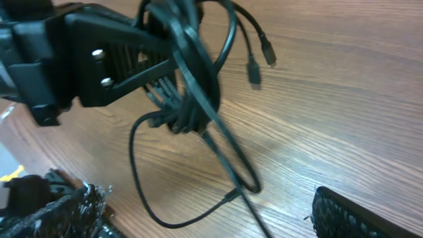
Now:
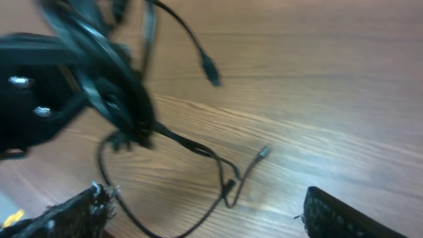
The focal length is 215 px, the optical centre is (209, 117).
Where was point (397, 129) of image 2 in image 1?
[408, 150]
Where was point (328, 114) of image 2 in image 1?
[342, 124]
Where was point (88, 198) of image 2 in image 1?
on the gripper
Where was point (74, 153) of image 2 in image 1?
[83, 122]
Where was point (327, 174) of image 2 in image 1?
[331, 181]
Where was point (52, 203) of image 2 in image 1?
[55, 167]
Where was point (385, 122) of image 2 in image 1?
[397, 141]
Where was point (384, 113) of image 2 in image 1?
[397, 132]
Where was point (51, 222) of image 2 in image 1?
on the gripper
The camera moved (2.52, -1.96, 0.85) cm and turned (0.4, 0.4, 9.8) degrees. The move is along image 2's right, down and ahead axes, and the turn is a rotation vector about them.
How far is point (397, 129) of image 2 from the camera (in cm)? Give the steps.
In image 1: (408, 150)
Lens distortion: small
Corrected for the turn = (408, 150) rotated by (-0.4, -0.4, -9.8) degrees = (408, 117)
Disparity in y = 117 − 129 = -12 px
Pixels from centre = 117 − 117 = 0 px
Depth = (focal length × move down − pixels from centre × move ahead) ÷ disparity = (215 × (-1.96) − 0 × 0.85) ÷ (-12) = (-421.4 − 0) ÷ (-12) = -421.4 ÷ (-12) = 35.1 cm
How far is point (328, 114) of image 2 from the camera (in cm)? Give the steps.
In image 1: (342, 124)
Lens distortion: small
Corrected for the turn = (342, 124) rotated by (-0.4, -0.4, -9.8) degrees = (339, 103)
Disparity in x = 339 − 328 = 11 px
Pixels from centre = 339 − 209 = 130 px
Depth = (focal length × move right − pixels from centre × move ahead) ÷ disparity = (215 × 2.52 − 130 × 0.85) ÷ 11 = (541.8 − 110.5) ÷ 11 = 431.3 ÷ 11 = 39.2 cm
